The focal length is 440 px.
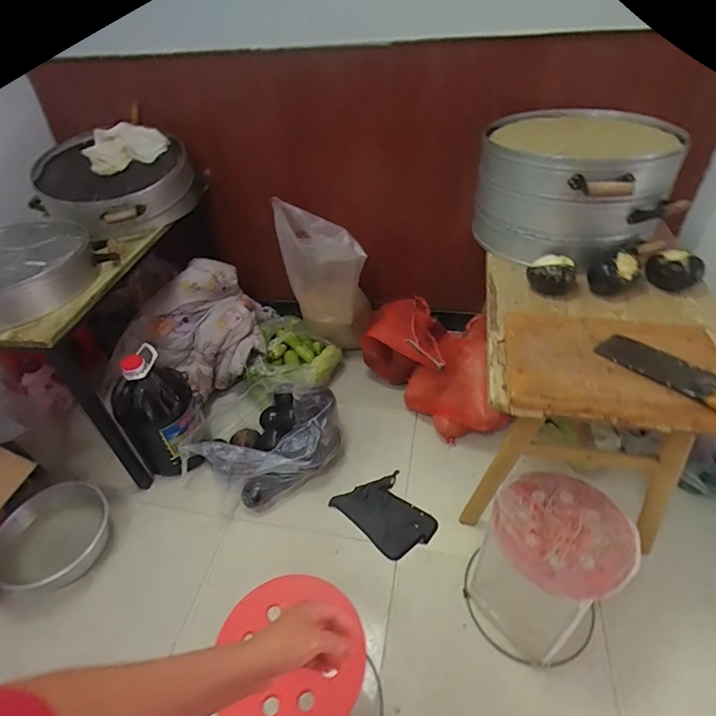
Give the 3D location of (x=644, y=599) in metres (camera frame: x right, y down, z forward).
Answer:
(0.810, 0.682, 1.254)

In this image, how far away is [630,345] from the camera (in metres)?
1.03

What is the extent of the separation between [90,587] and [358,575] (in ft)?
2.87

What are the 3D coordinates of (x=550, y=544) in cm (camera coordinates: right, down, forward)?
(43.7, 42.3, 100.6)

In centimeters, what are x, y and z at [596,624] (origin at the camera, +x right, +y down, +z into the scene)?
(66.3, 74.2, 123.5)

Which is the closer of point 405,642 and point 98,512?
point 405,642

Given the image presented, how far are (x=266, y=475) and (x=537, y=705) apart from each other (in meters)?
1.02

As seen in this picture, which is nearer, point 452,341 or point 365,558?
point 365,558

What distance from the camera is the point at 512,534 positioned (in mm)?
1032

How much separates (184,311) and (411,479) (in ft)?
3.71

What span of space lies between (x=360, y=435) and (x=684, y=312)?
113.7 centimetres

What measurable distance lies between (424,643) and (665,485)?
77.3 centimetres

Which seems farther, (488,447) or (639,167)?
(488,447)

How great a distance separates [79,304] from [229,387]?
70.7 cm

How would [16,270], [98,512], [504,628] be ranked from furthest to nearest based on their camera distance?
[98,512]
[16,270]
[504,628]

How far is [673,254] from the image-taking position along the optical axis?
1.21 metres

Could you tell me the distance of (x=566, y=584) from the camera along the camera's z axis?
37.10 inches

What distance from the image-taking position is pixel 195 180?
1950 millimetres

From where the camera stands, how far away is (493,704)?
112.6cm

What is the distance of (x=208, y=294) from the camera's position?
6.147 feet

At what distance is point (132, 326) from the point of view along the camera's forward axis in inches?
72.38

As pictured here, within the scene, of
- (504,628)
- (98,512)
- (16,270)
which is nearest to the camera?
(504,628)

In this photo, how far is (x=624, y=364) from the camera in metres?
0.98
